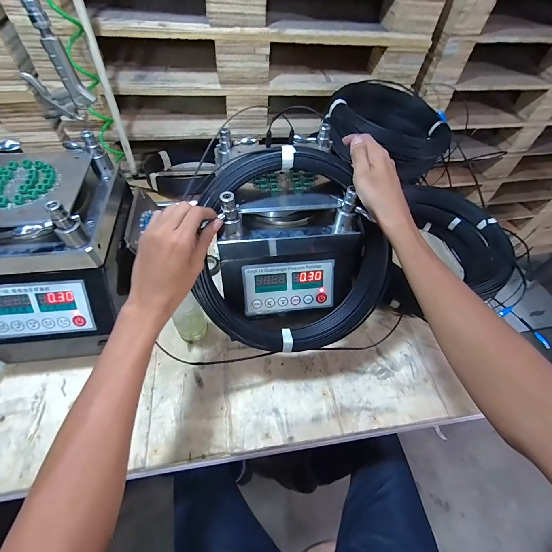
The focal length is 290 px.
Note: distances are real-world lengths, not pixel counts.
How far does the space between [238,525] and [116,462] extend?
0.363 meters

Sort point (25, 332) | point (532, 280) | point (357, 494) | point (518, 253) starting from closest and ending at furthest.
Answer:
1. point (25, 332)
2. point (357, 494)
3. point (532, 280)
4. point (518, 253)

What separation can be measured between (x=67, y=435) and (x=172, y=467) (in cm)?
25.6

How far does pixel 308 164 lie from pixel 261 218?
11.1cm

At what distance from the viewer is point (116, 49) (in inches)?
34.02

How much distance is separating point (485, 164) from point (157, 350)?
54.31 inches

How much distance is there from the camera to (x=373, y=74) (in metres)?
0.859

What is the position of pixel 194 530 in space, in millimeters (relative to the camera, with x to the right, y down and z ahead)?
(-141, 440, 502)

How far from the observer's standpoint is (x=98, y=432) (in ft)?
0.877

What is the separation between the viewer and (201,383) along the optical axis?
0.535 m

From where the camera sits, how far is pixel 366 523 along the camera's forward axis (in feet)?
1.621

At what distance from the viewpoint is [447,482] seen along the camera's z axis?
1.104 metres

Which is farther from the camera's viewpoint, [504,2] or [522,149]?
[522,149]

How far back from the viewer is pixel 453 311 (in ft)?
1.092

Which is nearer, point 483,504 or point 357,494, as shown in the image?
point 357,494

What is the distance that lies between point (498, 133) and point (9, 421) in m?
1.653

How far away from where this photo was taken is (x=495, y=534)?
42.85 inches

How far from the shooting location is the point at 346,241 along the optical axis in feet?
1.522

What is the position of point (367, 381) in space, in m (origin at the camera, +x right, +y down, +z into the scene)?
(0.173, 0.200, 0.547)

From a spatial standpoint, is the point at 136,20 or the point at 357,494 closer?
the point at 357,494

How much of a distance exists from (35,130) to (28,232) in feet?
2.289

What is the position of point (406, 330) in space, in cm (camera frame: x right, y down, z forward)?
(27.7, 11.5, 61.8)

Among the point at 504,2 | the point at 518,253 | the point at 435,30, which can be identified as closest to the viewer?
the point at 435,30
